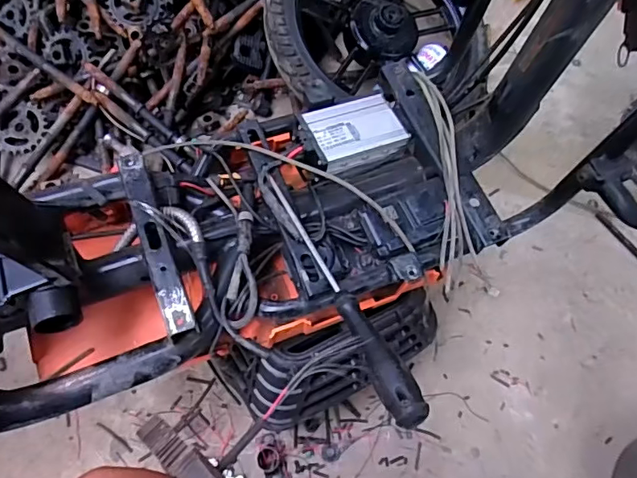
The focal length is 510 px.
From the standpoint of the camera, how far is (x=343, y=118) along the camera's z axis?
1.790 feet

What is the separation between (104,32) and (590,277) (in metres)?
0.915

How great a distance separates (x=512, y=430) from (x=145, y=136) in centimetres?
71.6

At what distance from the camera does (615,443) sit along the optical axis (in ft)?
2.411

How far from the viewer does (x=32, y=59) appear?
0.862m

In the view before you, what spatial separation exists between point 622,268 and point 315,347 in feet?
2.004

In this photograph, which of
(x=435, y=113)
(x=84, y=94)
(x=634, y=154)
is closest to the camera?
(x=435, y=113)

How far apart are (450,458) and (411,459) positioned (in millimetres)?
55

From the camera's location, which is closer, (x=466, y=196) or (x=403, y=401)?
(x=403, y=401)

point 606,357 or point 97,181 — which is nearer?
point 97,181

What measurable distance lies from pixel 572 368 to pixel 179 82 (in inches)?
30.43

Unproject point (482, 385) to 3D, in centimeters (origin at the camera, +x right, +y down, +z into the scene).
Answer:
(24.1, 21.6, 74.8)

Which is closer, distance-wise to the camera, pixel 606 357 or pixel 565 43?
pixel 565 43

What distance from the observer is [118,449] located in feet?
2.249

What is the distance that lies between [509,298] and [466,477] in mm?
279

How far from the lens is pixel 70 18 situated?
86.6 centimetres

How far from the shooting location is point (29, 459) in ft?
2.200

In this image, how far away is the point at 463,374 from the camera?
752 mm

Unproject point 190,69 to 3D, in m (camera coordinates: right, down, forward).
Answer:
(-0.217, -0.286, 0.857)

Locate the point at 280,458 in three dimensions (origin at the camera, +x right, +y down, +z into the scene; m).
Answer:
(-0.052, 0.297, 0.688)

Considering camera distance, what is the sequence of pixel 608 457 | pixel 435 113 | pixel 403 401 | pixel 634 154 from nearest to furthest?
pixel 403 401, pixel 435 113, pixel 608 457, pixel 634 154

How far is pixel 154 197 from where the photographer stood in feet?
1.593

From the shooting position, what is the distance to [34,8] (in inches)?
34.72
